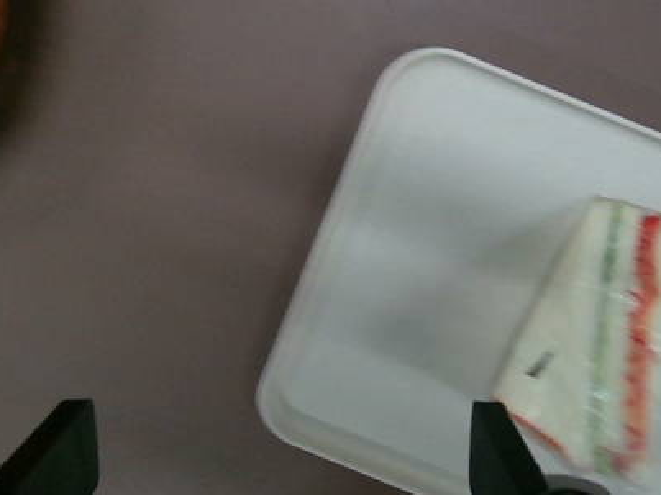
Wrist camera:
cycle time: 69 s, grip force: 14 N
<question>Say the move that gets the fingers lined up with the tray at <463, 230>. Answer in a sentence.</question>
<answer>The lateral and vertical move bringing the gripper in line with the tray at <463, 230> is 0.088 metres to the right and 0.003 metres up.</answer>
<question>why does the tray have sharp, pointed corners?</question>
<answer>It doesn't, the tray's visible corners are rounded.</answer>
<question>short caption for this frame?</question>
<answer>Wrapped item on a tray</answer>
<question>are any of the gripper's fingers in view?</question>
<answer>Yes, at the bottom edge</answer>
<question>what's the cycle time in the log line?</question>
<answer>The cycle time is 69 s.</answer>
